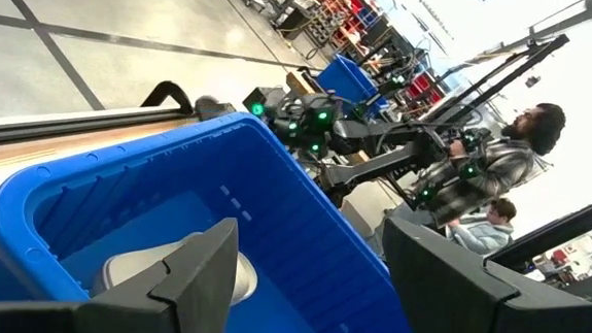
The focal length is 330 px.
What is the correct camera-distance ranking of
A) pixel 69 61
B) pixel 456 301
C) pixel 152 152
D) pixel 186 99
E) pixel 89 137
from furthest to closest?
pixel 69 61
pixel 186 99
pixel 89 137
pixel 152 152
pixel 456 301

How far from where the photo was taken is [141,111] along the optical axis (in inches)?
26.40

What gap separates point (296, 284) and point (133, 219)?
0.34 meters

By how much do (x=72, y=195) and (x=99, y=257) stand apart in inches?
8.40

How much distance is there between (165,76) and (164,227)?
2223 mm

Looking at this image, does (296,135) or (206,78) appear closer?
(296,135)

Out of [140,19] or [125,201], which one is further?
[140,19]

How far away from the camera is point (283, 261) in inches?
26.26

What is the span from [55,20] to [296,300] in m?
2.31

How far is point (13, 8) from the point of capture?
5.991 feet

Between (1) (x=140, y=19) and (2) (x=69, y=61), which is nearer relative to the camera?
(2) (x=69, y=61)

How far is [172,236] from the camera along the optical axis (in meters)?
0.56

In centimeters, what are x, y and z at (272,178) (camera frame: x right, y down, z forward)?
(-4.6, 2.4, 64.0)

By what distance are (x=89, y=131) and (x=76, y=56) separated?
1.79 meters

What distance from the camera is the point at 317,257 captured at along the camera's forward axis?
643mm

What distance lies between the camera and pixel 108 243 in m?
0.46

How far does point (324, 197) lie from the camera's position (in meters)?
0.63

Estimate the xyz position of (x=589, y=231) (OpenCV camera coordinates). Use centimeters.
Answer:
(58.9, 13.1, 67.4)

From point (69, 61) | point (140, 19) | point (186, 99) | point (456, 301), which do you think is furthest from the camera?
point (140, 19)

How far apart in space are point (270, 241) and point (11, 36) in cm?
193.6

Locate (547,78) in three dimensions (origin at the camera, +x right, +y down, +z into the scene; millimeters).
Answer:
(2748, -955, 3718)

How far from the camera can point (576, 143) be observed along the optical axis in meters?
3.56

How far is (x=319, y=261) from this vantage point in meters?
0.64
